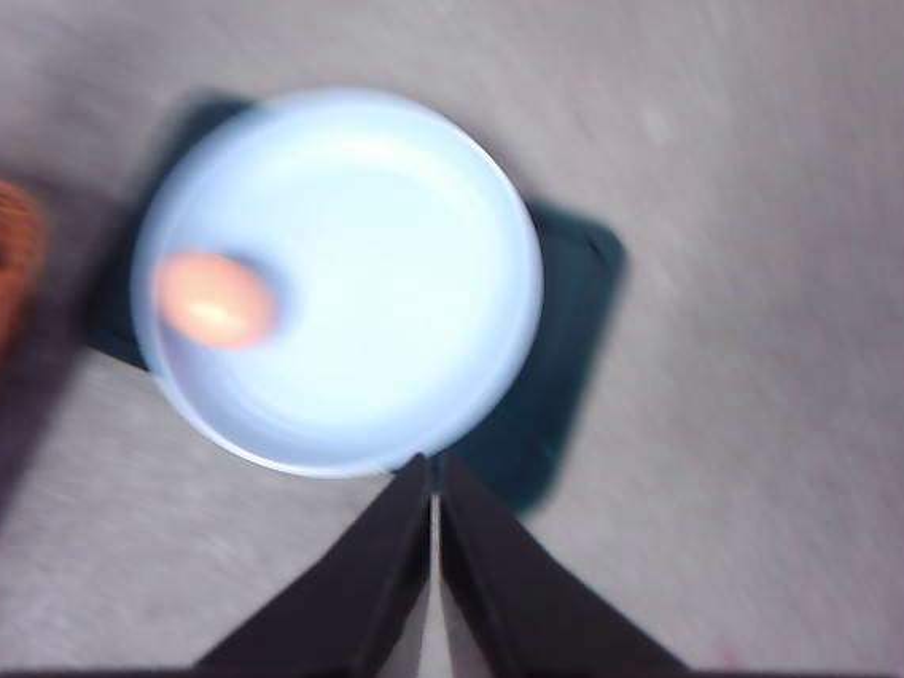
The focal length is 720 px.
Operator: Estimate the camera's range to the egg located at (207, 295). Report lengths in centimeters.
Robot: 34.3
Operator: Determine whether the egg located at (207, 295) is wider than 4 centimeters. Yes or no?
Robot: yes
